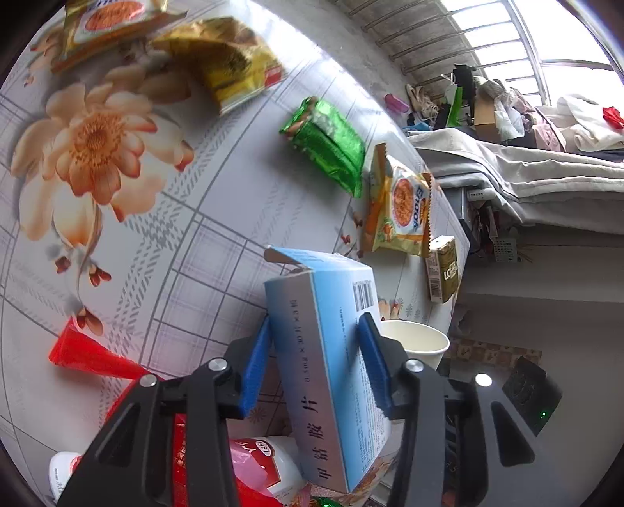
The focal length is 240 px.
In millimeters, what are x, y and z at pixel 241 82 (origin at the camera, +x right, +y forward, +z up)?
(-41, 107, 106)

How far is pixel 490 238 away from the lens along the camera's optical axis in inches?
31.46

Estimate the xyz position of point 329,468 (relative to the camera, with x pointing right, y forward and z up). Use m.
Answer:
(0.010, 0.100, -0.118)

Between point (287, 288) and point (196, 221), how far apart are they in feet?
0.22

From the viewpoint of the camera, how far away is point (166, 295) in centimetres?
11.6

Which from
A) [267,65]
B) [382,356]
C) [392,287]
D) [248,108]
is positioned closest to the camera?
[382,356]

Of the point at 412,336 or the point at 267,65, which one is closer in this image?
the point at 267,65

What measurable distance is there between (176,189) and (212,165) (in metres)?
0.03

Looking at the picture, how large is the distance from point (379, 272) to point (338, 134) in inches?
5.21

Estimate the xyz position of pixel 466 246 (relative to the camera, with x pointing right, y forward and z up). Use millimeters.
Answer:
(315, 416, 34)

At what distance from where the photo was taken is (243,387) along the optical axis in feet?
0.23

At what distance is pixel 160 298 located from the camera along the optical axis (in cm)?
11.4

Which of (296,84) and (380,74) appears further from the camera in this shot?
(380,74)

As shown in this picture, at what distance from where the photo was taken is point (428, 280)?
0.30m

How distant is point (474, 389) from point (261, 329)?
9.3 centimetres

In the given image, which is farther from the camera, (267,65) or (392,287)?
(392,287)

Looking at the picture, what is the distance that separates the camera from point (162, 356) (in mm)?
113

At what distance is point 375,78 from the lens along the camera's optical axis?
1.02 meters

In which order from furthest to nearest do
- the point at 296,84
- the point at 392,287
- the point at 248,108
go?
the point at 392,287 > the point at 296,84 > the point at 248,108

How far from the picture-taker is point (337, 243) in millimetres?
192

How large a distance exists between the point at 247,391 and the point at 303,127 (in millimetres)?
152

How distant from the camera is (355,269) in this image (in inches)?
4.99

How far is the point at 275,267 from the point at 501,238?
1.08 meters
